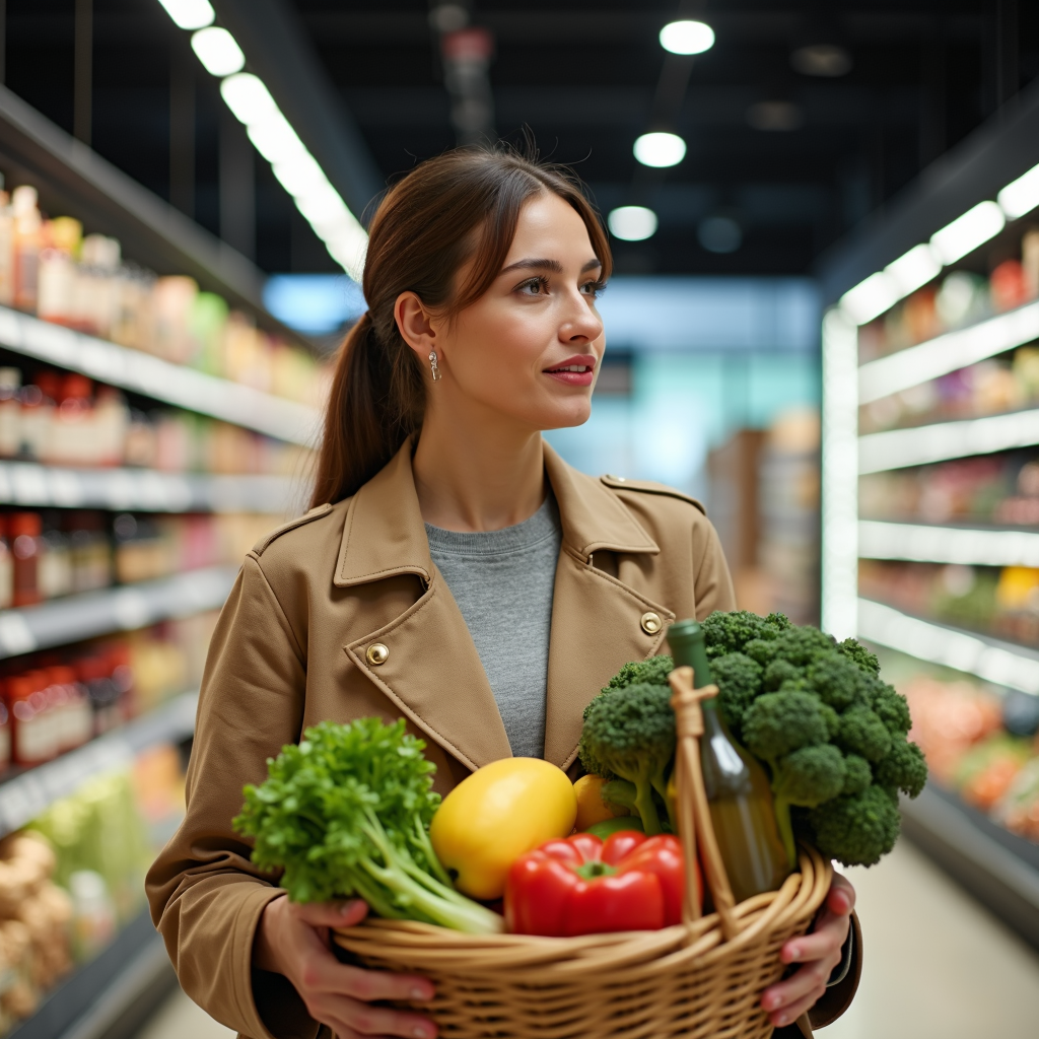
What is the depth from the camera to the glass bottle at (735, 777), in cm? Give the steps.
Opposite edges: (695, 621), (762, 892)
Actual size across the view ≈ 29.2 cm
Size in the image = √((762 - 695)² + (892 - 621)²) = 279 px
Focal length ≈ 1060 px
Depth = focal length × actual size / size in the image = 1060 × 29.2 / 279 = 110.9 cm
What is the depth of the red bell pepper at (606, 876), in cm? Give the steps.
Opposite edges: (505, 889), (685, 877)
Actual size across the view ≈ 17.8 cm
Size in the image = √((685 - 505)² + (889 - 877)²) = 180 px
Depth = focal length × actual size / size in the image = 1060 × 17.8 / 180 = 104.8 cm
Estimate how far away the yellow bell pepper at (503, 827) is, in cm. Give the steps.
Opposite edges: (446, 868), (558, 767)
Actual size across the view ≈ 16.5 cm
Size in the image = √((558 - 446)² + (868 - 767)²) = 151 px
Depth = focal length × actual size / size in the image = 1060 × 16.5 / 151 = 115.8 cm
